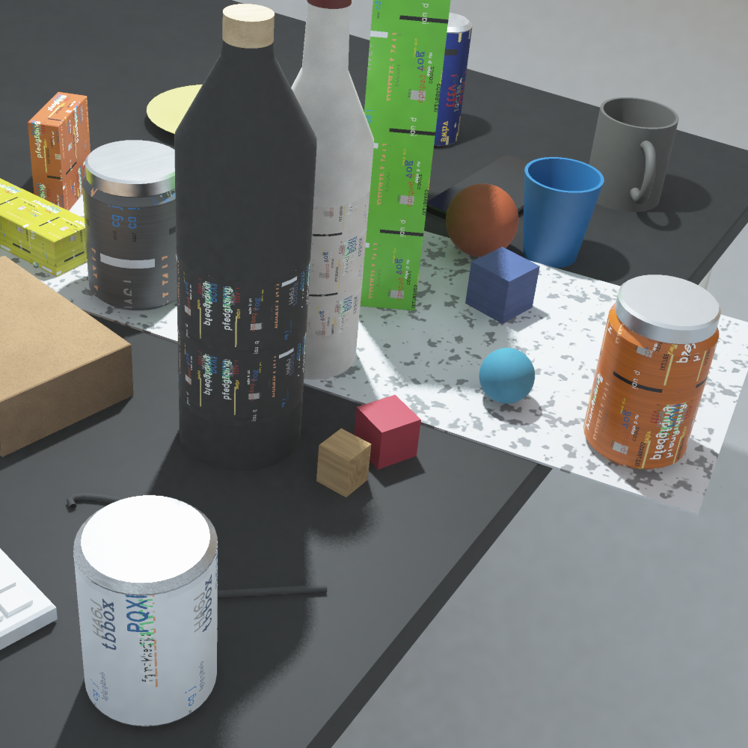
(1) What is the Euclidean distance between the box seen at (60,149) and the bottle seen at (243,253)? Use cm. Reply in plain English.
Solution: It's about 41 centimetres.
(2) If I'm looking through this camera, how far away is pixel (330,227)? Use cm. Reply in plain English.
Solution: 87 centimetres, roughly.
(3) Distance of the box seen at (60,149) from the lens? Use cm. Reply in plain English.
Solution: The depth is 109 centimetres.
